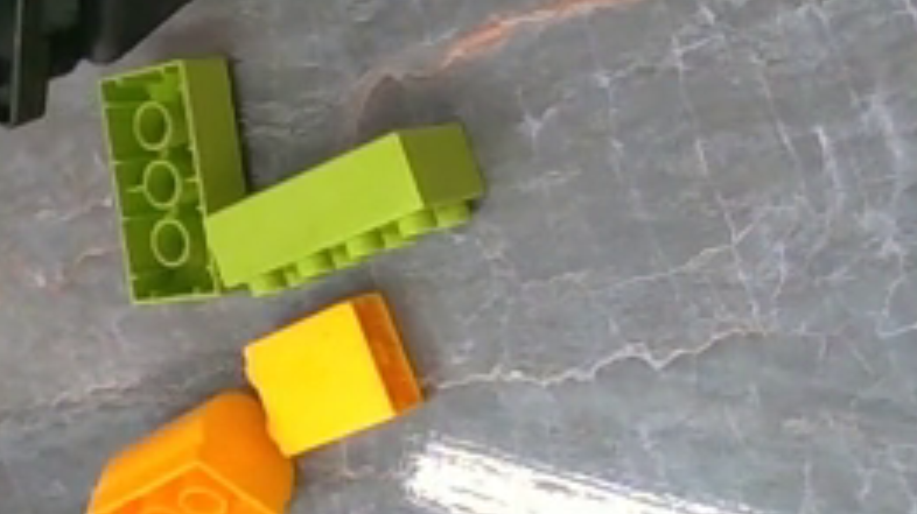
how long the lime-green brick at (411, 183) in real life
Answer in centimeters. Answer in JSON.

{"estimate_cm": 7.0}

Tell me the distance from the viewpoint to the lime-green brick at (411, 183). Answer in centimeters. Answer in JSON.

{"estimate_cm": 31.5}

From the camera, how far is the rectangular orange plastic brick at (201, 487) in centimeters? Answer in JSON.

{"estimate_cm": 36.2}

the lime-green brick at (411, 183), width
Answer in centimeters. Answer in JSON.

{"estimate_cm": 2.5}

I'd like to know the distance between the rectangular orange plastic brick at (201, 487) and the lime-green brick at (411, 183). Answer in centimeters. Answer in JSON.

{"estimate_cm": 10.7}

